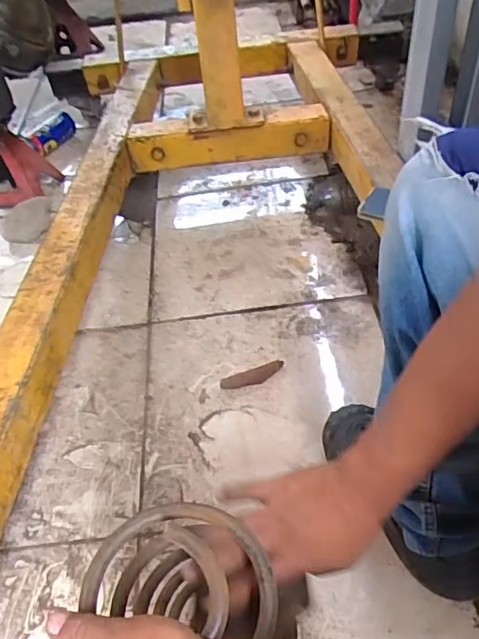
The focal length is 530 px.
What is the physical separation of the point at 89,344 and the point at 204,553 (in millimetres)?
636

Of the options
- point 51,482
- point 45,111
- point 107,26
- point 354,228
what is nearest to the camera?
point 51,482

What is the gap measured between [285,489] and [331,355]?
0.453m

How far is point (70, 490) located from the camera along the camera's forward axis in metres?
0.727

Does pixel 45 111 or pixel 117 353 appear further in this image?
pixel 45 111

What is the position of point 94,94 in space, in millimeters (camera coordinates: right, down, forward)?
(-356, -546, 1374)

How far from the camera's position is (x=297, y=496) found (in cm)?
42.0

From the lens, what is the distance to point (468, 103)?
89.4cm

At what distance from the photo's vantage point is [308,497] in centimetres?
41.4

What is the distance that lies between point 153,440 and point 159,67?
2.946 ft

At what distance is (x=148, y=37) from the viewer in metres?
1.828

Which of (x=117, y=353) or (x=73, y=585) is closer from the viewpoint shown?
(x=73, y=585)

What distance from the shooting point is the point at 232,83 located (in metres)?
1.004

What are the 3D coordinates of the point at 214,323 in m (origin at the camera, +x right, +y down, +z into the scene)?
(-0.044, 0.011, 0.944)

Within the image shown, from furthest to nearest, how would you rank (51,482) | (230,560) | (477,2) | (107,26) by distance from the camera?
1. (107,26)
2. (477,2)
3. (51,482)
4. (230,560)

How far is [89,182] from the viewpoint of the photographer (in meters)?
0.973

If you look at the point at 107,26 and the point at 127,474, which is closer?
the point at 127,474

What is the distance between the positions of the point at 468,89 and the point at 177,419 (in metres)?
0.705

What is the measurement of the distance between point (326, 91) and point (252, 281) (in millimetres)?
442

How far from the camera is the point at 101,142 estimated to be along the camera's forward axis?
1.057 m

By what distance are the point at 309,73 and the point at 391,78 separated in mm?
372

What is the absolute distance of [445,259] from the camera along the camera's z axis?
16.57 inches

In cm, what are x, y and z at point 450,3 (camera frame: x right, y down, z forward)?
(30.9, -45.6, 81.9)
